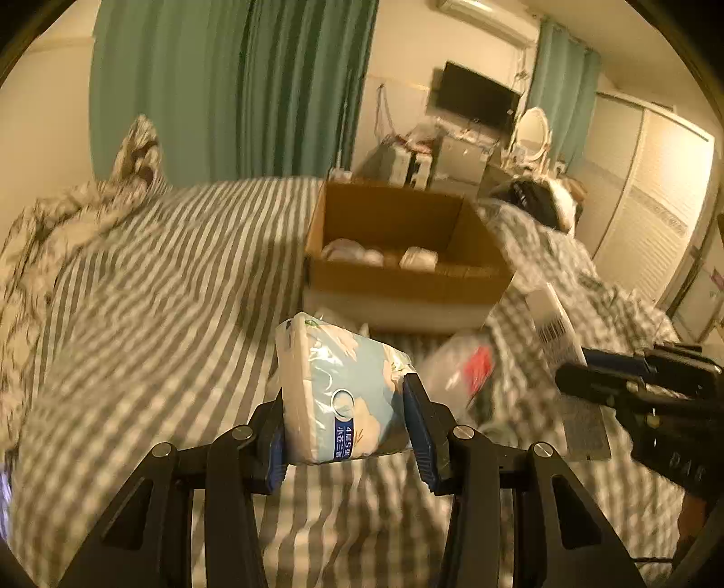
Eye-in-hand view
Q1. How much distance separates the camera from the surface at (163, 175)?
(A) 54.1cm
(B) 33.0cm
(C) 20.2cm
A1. A

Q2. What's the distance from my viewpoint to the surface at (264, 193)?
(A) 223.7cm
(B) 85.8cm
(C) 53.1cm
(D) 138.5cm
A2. C

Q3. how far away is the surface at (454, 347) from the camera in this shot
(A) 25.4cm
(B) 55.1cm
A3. A

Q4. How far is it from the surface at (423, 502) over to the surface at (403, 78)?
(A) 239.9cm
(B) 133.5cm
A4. A

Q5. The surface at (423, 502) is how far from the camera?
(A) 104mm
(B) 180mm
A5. B

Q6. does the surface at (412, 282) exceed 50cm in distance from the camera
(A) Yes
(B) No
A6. B

